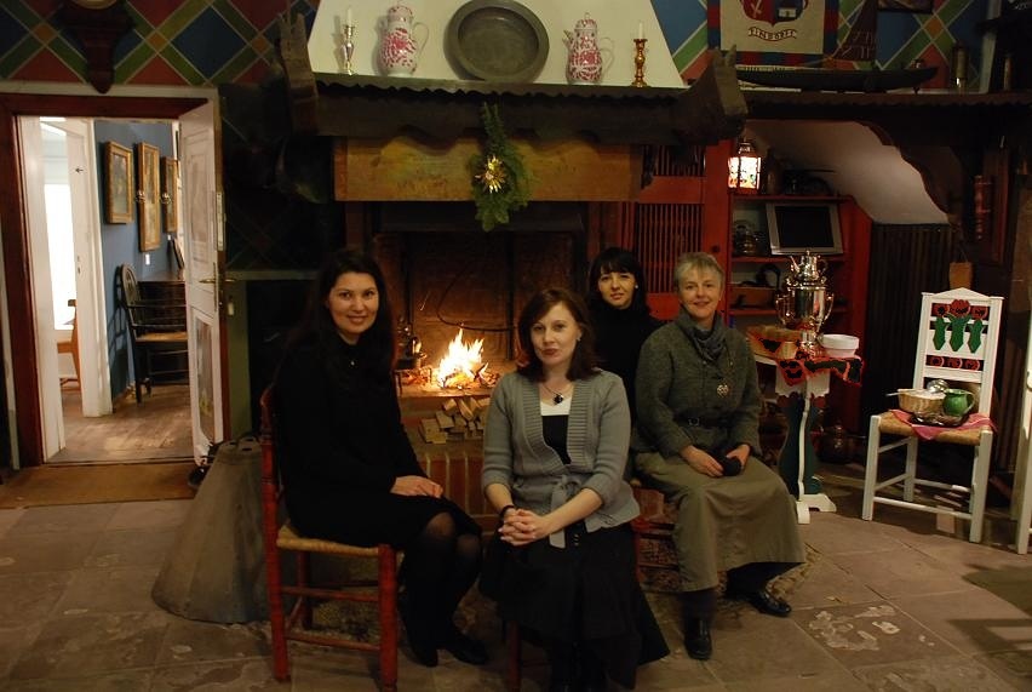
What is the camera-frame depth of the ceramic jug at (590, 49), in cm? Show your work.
Edge pixels: (587, 13), (587, 85)
Physical size parallel to the image plane ≈ 27.1 cm
Size in the image = 85 − 13 = 72 px
Focal length ≈ 870 px
Depth = focal length × physical size / size in the image = 870 × 27.1 / 72 = 327.5 cm
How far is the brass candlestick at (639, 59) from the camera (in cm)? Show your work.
Edge pixels: (639, 37), (639, 87)
Physical size parallel to the image plane ≈ 19.4 cm
Size in the image = 87 − 37 = 50 px
Depth = focal length × physical size / size in the image = 870 × 19.4 / 50 = 337.6 cm
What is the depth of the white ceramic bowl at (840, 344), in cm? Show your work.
Edge pixels: (820, 343), (859, 343)
Physical size parallel to the image plane ≈ 16.5 cm
Size in the image = 859 − 820 = 39 px
Depth = focal length × physical size / size in the image = 870 × 16.5 / 39 = 368.1 cm
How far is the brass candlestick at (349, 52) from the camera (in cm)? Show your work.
Edge pixels: (349, 24), (347, 74)
Physical size parallel to the image plane ≈ 18.4 cm
Size in the image = √((349 − 347)² + (74 − 24)²) = 50 px
Depth = focal length × physical size / size in the image = 870 × 18.4 / 50 = 320.2 cm
